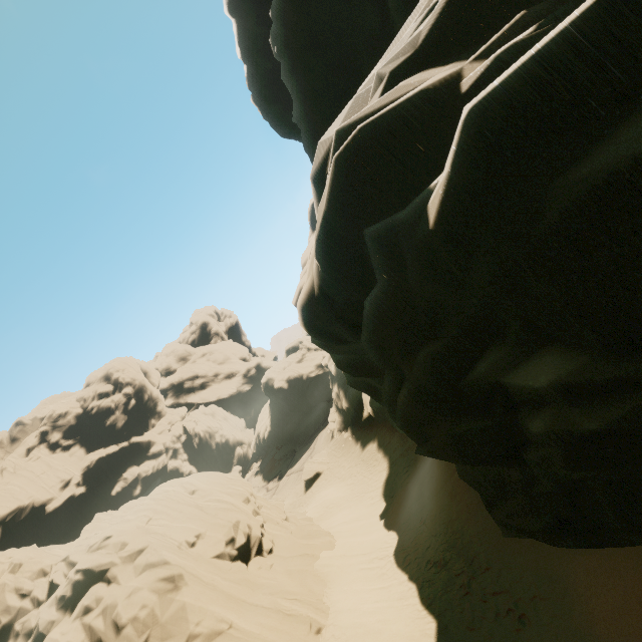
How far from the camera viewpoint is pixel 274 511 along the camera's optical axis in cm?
2088

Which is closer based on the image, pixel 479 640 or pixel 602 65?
pixel 602 65

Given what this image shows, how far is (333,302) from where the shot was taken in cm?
569

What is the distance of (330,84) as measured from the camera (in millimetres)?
18641

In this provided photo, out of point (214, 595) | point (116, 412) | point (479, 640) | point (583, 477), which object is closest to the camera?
point (583, 477)

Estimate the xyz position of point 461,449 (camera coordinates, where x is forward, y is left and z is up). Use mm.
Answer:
(3955, -1737, -1588)

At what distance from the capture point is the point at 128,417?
62.6 m

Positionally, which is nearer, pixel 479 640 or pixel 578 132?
pixel 578 132

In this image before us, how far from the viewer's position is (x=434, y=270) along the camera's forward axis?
10.2 ft

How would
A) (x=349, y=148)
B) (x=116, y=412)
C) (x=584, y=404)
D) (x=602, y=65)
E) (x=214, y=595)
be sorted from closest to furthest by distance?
(x=602, y=65), (x=584, y=404), (x=349, y=148), (x=214, y=595), (x=116, y=412)

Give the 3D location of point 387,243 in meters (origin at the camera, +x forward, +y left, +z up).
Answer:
(3.54, -0.74, 0.86)

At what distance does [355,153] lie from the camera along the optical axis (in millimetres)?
3840

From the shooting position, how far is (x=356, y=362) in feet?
26.5

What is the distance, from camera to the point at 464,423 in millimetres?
3811

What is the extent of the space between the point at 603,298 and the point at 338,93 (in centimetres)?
2124

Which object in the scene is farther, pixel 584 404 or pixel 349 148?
pixel 349 148

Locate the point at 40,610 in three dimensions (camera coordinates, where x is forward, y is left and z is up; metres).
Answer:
(16.97, 14.82, -15.30)

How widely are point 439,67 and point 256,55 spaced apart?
48895mm

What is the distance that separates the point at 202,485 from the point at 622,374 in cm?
2361

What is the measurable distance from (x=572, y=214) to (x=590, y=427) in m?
1.49

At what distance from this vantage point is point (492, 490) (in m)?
4.45

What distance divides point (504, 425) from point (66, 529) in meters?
70.3

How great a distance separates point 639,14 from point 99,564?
24.1 meters
